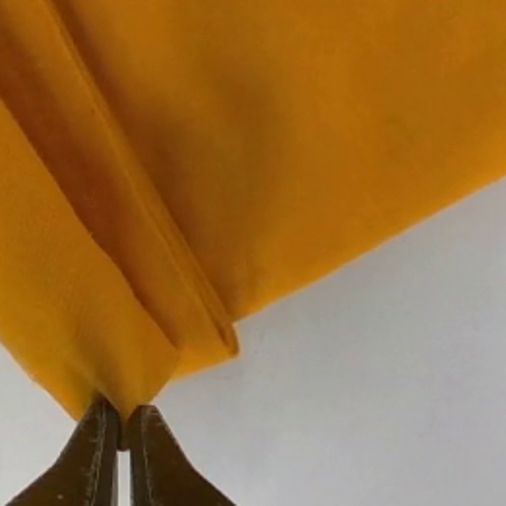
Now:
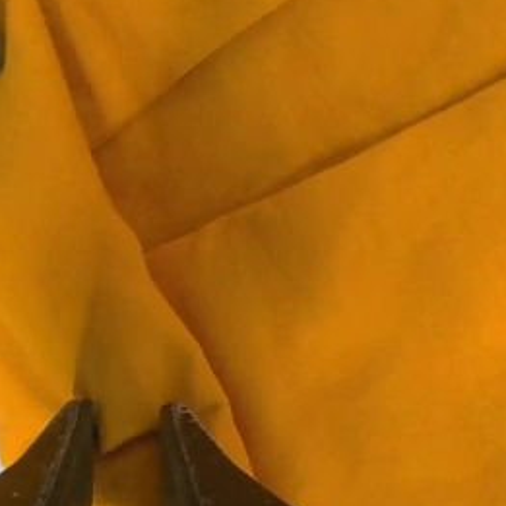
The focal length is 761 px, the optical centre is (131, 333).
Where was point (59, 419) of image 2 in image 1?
on the gripper
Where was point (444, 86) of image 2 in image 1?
out of view
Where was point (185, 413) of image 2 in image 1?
on the gripper
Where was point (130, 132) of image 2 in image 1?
out of view
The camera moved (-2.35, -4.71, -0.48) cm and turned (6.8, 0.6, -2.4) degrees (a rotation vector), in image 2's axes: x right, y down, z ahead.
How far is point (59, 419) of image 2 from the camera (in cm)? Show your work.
Match in image 1: it moves with the camera, so can't triangulate
Depth by eye ≈ 13.1 cm
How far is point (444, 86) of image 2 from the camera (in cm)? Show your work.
Match in image 1: out of view, so can't triangulate
Depth by eye ≈ 14.1 cm
